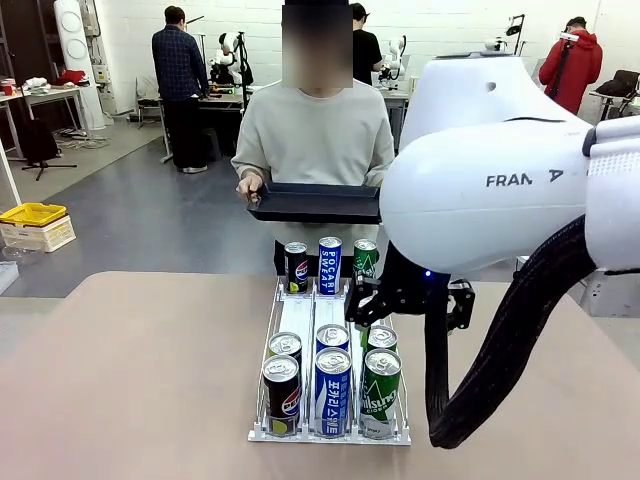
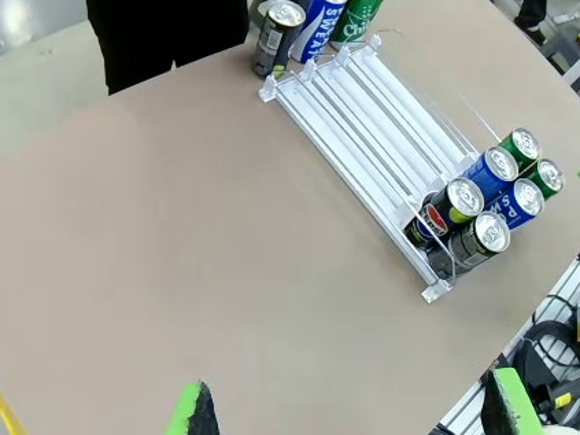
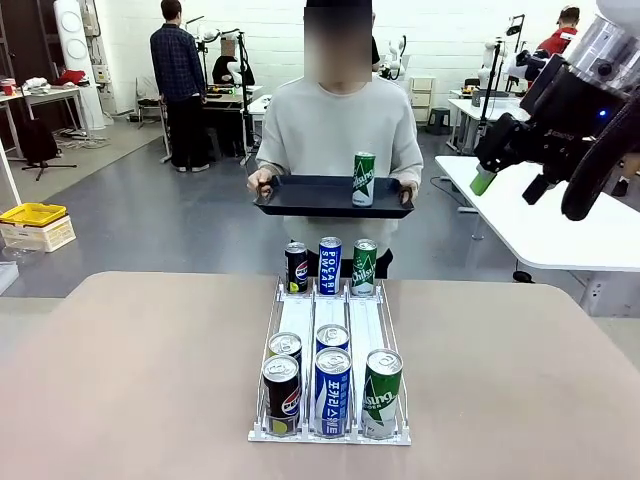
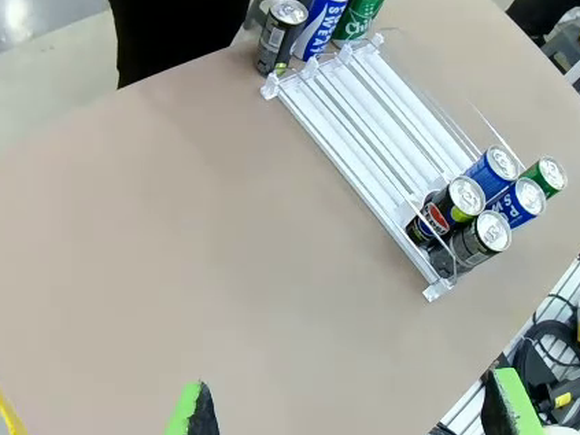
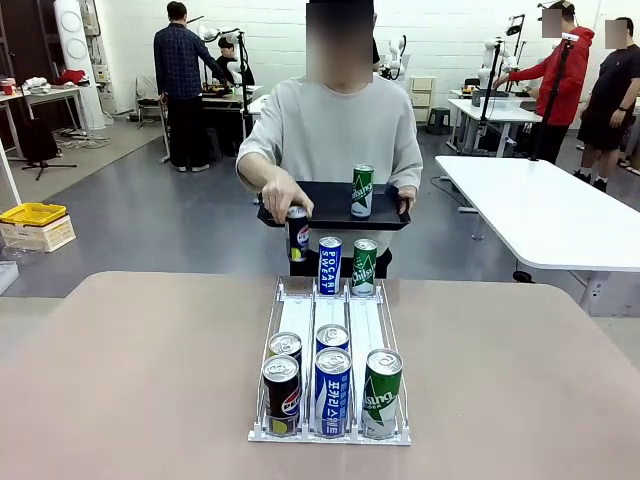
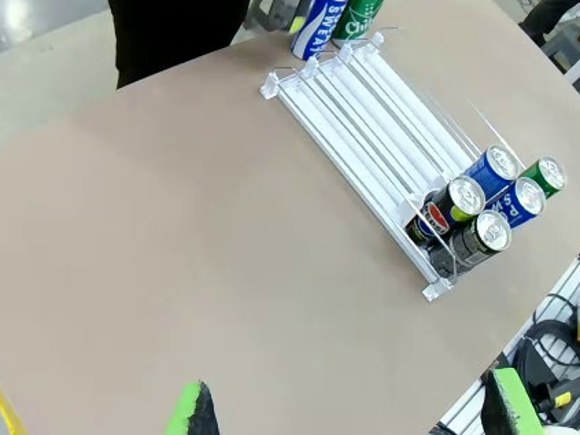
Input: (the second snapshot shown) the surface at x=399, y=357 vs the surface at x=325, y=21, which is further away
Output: the surface at x=325, y=21
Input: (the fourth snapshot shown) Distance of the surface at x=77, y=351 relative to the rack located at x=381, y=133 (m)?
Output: 0.511 metres
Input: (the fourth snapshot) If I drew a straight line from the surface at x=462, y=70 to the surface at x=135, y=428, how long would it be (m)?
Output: 0.800 metres
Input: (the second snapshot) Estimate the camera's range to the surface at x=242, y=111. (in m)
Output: 0.681 metres
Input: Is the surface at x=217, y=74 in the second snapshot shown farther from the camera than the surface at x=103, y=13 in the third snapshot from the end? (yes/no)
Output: no
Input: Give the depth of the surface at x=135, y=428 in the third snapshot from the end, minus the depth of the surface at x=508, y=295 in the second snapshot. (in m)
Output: -0.207 metres
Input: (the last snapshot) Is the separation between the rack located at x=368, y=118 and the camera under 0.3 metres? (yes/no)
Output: no
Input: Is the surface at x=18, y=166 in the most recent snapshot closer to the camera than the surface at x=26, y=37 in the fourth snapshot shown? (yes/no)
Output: yes
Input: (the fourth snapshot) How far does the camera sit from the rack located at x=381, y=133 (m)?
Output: 0.726 metres
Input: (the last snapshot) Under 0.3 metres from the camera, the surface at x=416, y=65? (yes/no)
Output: no
